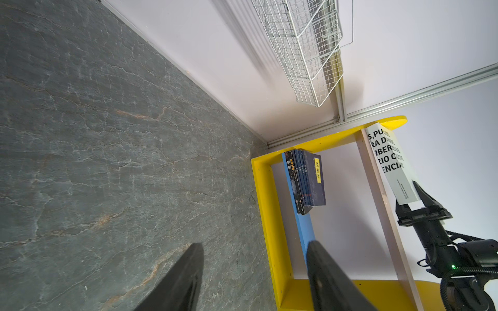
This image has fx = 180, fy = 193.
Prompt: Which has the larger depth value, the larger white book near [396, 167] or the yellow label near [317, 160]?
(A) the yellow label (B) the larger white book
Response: (A)

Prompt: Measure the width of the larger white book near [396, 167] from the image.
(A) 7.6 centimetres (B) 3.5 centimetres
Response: (A)

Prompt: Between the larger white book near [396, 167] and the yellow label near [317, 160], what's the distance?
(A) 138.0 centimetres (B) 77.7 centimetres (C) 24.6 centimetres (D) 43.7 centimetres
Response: (C)

